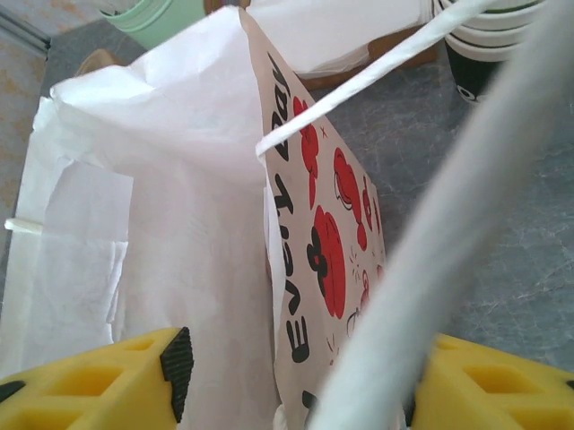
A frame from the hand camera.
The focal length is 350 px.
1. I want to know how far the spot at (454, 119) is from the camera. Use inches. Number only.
13.5
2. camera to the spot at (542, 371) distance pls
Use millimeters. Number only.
66
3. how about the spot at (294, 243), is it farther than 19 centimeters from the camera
nope
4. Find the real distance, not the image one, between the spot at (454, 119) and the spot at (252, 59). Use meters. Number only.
0.286
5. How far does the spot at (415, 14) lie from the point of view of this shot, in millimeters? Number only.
317
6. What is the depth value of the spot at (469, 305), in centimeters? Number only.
30.4
